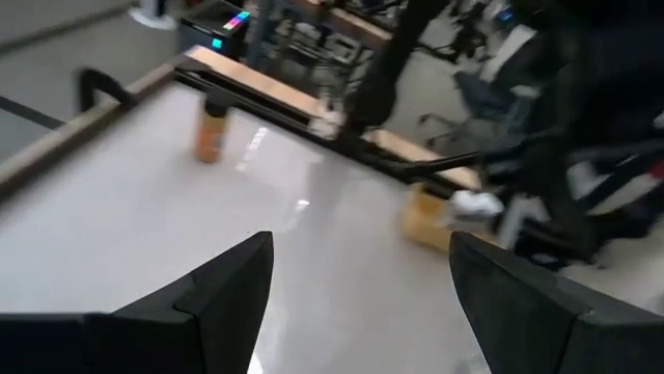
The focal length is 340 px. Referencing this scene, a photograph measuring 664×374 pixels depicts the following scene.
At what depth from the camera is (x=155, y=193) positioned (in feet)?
1.525

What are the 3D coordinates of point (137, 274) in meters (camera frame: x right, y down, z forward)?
(-0.224, 0.096, 0.380)

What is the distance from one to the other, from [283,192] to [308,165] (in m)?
0.100

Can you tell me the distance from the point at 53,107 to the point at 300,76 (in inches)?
60.87

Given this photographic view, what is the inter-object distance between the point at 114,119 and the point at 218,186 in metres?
0.198

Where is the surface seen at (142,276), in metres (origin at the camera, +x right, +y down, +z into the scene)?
(-0.218, 0.099, 0.381)

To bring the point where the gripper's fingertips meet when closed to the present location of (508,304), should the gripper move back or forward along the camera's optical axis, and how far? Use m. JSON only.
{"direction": "back", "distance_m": 0.033}

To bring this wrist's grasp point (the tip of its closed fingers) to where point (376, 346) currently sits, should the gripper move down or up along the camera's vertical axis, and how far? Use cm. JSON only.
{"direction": "down", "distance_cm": 18.4}

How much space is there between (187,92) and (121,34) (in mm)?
2235

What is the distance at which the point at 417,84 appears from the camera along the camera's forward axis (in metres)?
3.705

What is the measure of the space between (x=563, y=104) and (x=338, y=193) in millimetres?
408

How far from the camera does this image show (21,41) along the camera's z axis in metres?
1.880

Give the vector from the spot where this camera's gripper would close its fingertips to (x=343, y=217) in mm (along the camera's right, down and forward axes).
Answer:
(7, 28, 472)

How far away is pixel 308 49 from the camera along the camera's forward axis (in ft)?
8.521

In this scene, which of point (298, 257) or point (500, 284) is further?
point (298, 257)

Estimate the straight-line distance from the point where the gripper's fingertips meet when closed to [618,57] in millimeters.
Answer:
227

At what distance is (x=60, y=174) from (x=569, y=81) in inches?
22.19

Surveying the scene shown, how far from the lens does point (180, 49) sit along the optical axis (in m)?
1.681

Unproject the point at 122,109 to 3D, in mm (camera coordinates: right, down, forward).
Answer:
(-345, -131, 543)

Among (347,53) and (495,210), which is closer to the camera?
(495,210)

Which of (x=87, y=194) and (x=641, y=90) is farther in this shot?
(x=87, y=194)

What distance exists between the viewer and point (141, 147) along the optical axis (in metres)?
0.512

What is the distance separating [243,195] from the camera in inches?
20.71

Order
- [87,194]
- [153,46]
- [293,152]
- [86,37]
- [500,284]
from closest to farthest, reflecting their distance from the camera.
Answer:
[500,284] < [87,194] < [293,152] < [86,37] < [153,46]

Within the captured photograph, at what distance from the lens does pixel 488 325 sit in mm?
85

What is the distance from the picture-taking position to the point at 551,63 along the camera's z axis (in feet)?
0.946

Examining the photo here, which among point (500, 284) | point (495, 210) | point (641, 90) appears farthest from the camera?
point (495, 210)
